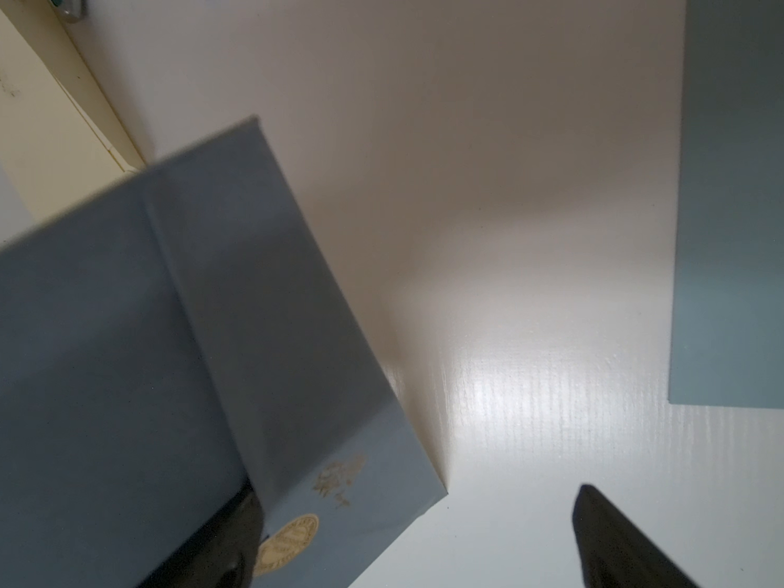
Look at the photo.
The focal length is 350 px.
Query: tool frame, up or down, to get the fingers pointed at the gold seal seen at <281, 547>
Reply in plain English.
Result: Shift down.
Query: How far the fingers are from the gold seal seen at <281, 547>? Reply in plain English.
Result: Approximately 0.062 meters.
